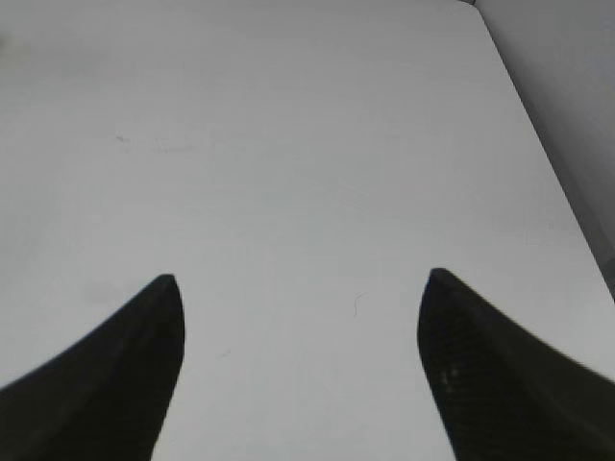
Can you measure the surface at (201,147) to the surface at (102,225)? Around 11.4 centimetres, point to point.
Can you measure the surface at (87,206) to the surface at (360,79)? Around 30.5 centimetres, point to point.
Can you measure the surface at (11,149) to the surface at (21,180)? Around 4.2 centimetres, point to point.
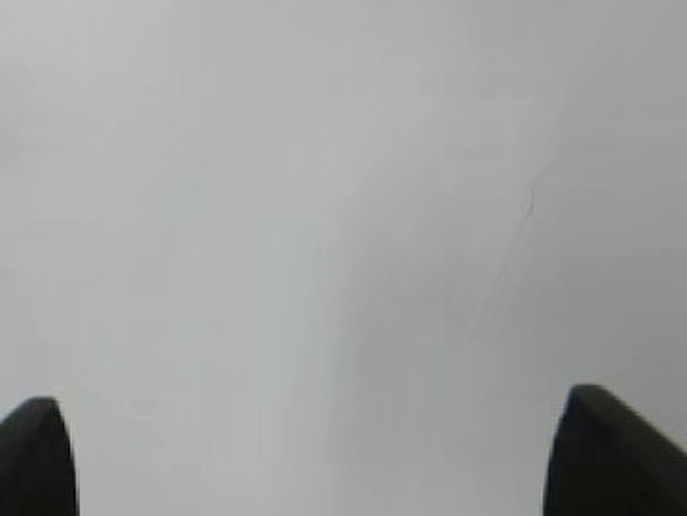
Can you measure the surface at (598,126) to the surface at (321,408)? Around 12.0 centimetres, point to point.
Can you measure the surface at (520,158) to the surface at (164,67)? Around 10.7 centimetres, point to point.
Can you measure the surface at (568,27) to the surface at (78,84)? Around 14.1 centimetres, point to point.
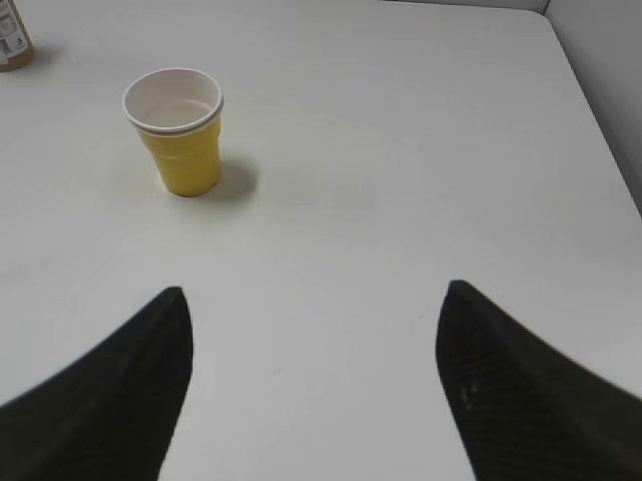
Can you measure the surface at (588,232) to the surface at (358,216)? Around 18.5 centimetres, point to point.
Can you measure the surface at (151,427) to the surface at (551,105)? Around 50.6 centimetres, point to point.
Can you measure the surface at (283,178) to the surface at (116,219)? Around 14.0 centimetres, point to point.
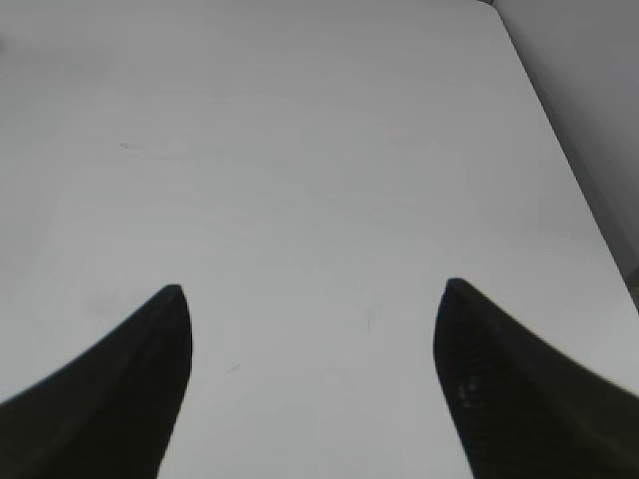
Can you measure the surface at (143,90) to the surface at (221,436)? Around 34.4 centimetres, point to point.
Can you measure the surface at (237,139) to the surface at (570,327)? Around 31.5 centimetres, point to point.
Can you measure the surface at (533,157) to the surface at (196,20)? Around 39.9 centimetres, point to point.
